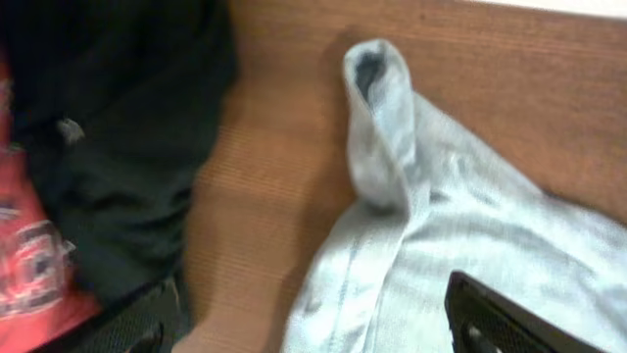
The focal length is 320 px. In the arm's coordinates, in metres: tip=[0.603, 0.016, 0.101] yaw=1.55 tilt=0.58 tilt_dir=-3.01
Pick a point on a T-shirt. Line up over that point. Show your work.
T-shirt: pixel (44, 308)
Going straight down, the gripper lands at: (326, 254)
Gap right in the picture ≈ -0.148 m
Gap up in the picture ≈ -0.029 m
Picture right, in the arm's axes = (cos(yaw), sin(yaw)) = (cos(1.55), sin(1.55)) = (0.021, 1.000)
Picture up, in the arm's axes = (-sin(yaw), cos(yaw)) = (-1.000, 0.021)
Move = gap right × picture right + gap up × picture up = -0.148 × (0.021, 1.000) + (-0.029) × (-1.000, 0.021) = (0.026, -0.149) m
Goal = tip + move = (0.603, 0.016) + (0.026, -0.149) = (0.629, -0.133) m
Distance to move = √(0.026² + (-0.149)²) = 0.151 m
Lined up before moving (within 0.02 m)? 0.151 ≥ 0.02, so no
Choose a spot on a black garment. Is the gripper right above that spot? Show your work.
Black garment: pixel (122, 64)
Going straight down, the gripper lands at: (326, 254)
Gap right in the picture ≈ -0.109 m
Gap up in the picture ≈ 0.102 m
Picture right, in the arm's axes = (cos(yaw), sin(yaw)) = (cos(1.55), sin(1.55)) = (0.021, 1.000)
Picture up, in the arm's axes = (-sin(yaw), cos(yaw)) = (-1.000, 0.021)
Move = gap right × picture right + gap up × picture up = -0.109 × (0.021, 1.000) + 0.102 × (-1.000, 0.021) = (-0.104, -0.107) m
Goal = tip + move = (0.603, 0.016) + (-0.104, -0.107) = (0.499, -0.091) m
Distance to move = √((-0.104)² + (-0.107)²) = 0.149 m
Lined up (within 0.02 m)? 0.149 ≥ 0.02, so no
